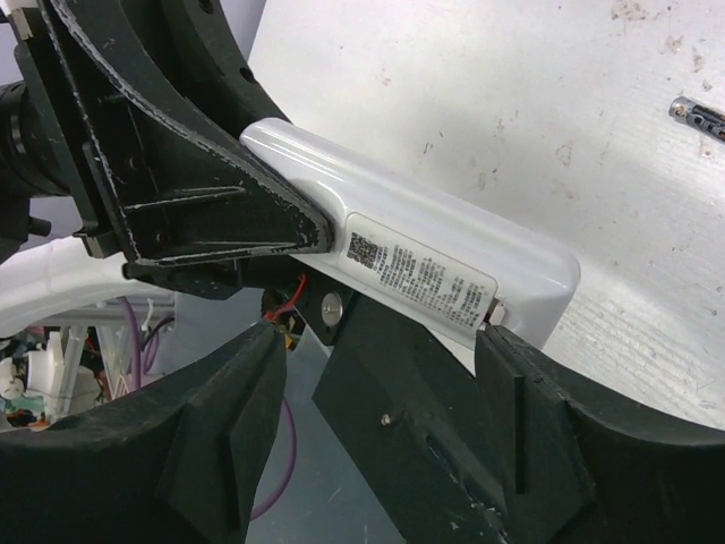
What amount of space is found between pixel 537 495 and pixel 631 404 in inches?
0.96

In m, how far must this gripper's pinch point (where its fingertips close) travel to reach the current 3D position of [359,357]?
0.262

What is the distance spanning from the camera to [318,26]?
1.640 ft

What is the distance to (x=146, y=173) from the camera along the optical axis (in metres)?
0.193

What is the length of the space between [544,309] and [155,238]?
147 millimetres

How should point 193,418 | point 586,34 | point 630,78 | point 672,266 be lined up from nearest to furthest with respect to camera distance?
point 193,418 → point 672,266 → point 630,78 → point 586,34

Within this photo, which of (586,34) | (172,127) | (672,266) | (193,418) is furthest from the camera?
(586,34)

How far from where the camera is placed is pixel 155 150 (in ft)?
0.616

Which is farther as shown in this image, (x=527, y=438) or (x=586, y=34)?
(x=586, y=34)

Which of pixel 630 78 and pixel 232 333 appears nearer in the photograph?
pixel 630 78

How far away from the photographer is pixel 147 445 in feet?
0.215

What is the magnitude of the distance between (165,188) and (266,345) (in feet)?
0.323

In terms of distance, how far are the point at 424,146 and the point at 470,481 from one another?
9.30 inches

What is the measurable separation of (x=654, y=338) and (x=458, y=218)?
14.4cm

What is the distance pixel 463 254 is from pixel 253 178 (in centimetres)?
7.7

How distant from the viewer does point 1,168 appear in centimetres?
23.3

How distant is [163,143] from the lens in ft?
0.604

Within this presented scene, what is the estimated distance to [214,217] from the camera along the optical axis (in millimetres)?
190

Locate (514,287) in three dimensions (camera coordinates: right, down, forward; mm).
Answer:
(48, 5, 151)

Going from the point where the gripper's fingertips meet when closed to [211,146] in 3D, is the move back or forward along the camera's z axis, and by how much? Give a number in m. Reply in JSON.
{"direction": "forward", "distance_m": 0.021}

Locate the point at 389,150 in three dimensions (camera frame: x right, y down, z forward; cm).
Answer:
(2.2, -9.9, 40.0)

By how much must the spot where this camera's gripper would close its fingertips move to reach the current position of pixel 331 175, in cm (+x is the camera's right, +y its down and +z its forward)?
(-1.6, -5.1, 2.1)

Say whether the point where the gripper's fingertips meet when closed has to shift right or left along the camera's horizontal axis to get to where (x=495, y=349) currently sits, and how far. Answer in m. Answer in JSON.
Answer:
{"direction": "right", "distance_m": 0.028}

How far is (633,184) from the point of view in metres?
0.245

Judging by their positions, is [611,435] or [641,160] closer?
[611,435]

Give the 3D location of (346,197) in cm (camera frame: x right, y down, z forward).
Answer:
(-0.5, -2.5, 16.8)

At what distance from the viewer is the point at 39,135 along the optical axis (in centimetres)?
20.6
